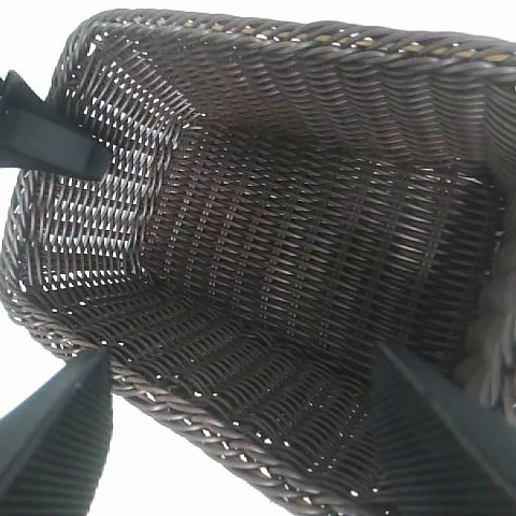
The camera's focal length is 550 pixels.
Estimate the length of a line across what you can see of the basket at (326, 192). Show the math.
Actual size ≈ 19.2 cm
Edge pixels: (264, 493), (308, 25)
Size in the image = √((308 - 264)² + (493 - 25)²) = 470 px
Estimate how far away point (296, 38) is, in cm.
23.8
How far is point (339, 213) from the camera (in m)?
0.327
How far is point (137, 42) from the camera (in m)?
0.309
